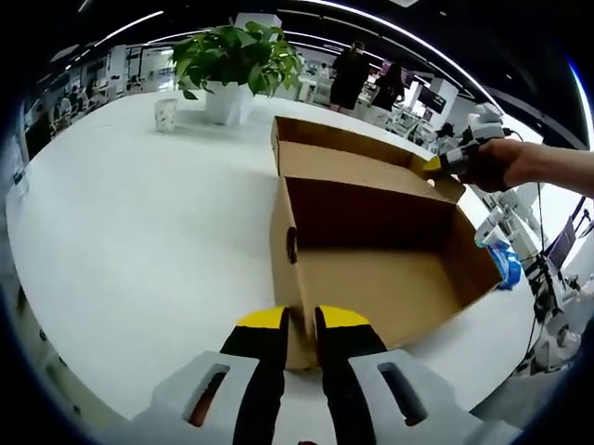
- How far from the camera would you say pixel <457, 237> is? Report lengths in cm. Number only.
= 24.6
- How far from the camera would you say pixel <141, 184> is? Report lengths in cm. Number only.
= 24.1
- How far from the camera would you say pixel <457, 326> is? Report lengths in cm. Number only.
= 19.2
- How far from the camera would you say pixel <234, 157> is? Report lengths in cm. Number only.
= 35.4
- How far from the camera would you say pixel <195, 298> is? Report lengths in cm. Number only.
= 16.0
- How far from the camera would you say pixel <338, 159> is? Report lengths in cm. Number only.
= 26.6
- What distance is there between pixel <234, 157> and pixel <195, 298>? Report lengths in cm. Number only.
= 28.1
